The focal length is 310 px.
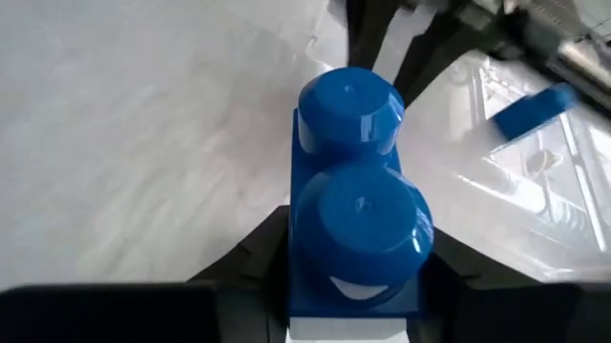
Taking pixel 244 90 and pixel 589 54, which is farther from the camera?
pixel 589 54

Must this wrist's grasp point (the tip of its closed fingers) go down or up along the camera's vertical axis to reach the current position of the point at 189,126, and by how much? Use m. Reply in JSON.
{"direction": "up", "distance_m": 0.043}

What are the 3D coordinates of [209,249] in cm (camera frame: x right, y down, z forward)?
(-4.5, 3.8, 14.9)

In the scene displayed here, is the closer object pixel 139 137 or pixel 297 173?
pixel 297 173

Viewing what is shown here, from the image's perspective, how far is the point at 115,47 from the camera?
0.579 feet

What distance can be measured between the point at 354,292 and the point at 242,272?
0.023m

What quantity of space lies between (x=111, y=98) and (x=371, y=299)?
0.164 m

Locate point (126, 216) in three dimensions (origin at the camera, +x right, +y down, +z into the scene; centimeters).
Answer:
(-8.1, 2.1, 14.0)

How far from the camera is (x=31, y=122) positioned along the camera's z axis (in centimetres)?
14.1

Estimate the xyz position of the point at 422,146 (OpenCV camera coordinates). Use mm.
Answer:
(96, -19, 249)

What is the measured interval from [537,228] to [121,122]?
32.3cm

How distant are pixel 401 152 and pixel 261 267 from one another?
193 millimetres

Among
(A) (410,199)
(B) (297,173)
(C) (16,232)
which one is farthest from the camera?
(C) (16,232)

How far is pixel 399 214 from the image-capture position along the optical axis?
0.060 meters

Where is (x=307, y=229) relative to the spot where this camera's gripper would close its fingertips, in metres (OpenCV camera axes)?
(-0.010, -0.007, -0.046)

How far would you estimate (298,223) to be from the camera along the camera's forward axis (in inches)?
2.59

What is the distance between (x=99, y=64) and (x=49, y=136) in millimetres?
50

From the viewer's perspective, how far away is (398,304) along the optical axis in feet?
0.230

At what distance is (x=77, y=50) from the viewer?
0.545 ft

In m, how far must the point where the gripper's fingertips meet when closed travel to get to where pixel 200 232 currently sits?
0.074

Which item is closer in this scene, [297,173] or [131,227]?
[297,173]

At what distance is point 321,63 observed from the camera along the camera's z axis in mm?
243

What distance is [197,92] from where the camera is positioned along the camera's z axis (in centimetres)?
18.5

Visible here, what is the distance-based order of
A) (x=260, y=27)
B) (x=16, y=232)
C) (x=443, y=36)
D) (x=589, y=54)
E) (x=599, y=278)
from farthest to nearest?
1. (x=589, y=54)
2. (x=599, y=278)
3. (x=260, y=27)
4. (x=443, y=36)
5. (x=16, y=232)

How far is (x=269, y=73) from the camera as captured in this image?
8.50 inches

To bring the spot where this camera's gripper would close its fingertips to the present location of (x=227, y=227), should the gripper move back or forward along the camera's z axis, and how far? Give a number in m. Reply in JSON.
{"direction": "forward", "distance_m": 0.048}

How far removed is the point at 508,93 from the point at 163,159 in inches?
14.72
